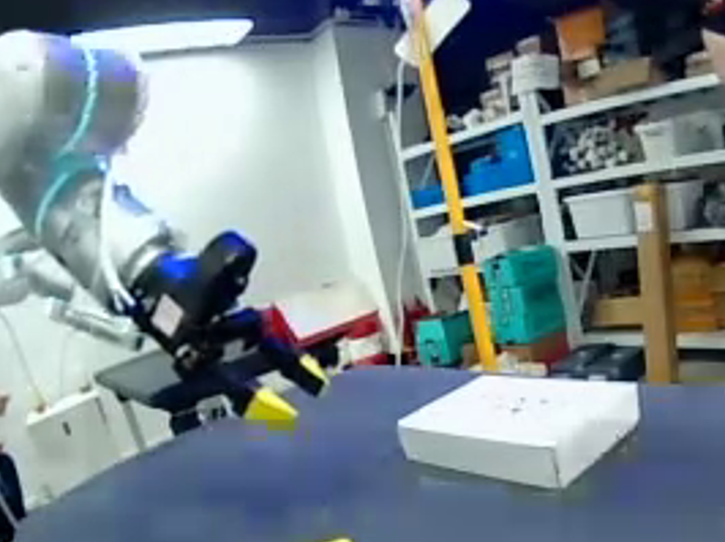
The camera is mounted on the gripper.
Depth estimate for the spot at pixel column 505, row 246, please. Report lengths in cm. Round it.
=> 324cm
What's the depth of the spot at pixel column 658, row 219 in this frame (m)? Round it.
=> 2.35m
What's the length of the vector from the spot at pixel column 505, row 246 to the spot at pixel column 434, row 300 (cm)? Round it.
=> 89cm
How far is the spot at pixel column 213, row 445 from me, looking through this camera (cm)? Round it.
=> 82cm
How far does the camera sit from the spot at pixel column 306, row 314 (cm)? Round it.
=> 166cm
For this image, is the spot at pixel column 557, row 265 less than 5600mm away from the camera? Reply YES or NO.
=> YES
